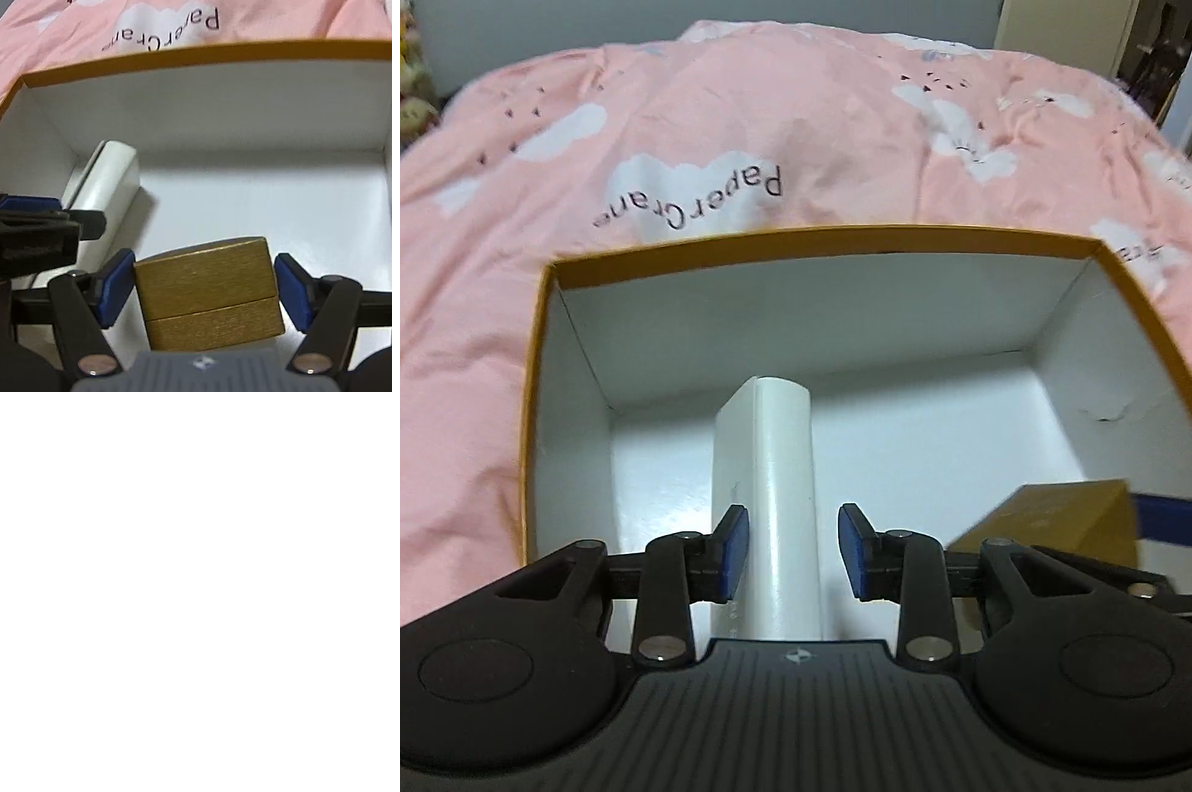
[request] What's the camera's distance to the small lidded case located at (210, 290), in mm? Digits only.
[reply] 129
[request] Check whether the distance from the camera to pixel (315, 208) is below 500 mm. Write 1 for yes and 0 for no.
[reply] 1
[request] is pixel (371, 204) closer than 340 mm to the camera
Write 1 for yes and 0 for no.
[reply] 1
[request] Of pixel (144, 171) and pixel (310, 198), which lies nearer to the camera?
[reply] pixel (310, 198)
[request] Figure out whether pixel (91, 222) or pixel (60, 88) is nearer the camera.
[reply] pixel (91, 222)
[request] What's the spatial distance between pixel (91, 222) and pixel (364, 168), in mm? Digits only.
[reply] 210
[request] the depth at pixel (364, 168), in mm? Digits only.
[reply] 273
